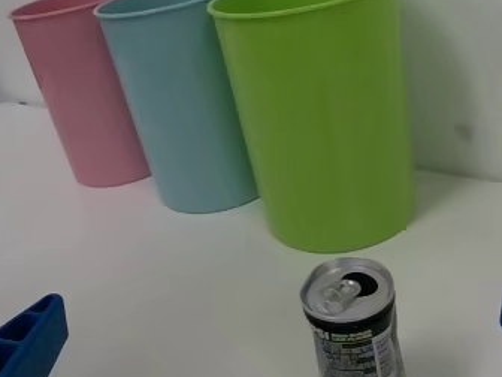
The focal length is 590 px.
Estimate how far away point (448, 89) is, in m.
0.56
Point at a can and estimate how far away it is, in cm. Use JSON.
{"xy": [356, 376], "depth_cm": 31.5}
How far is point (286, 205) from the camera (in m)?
0.52
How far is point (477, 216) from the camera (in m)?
0.53
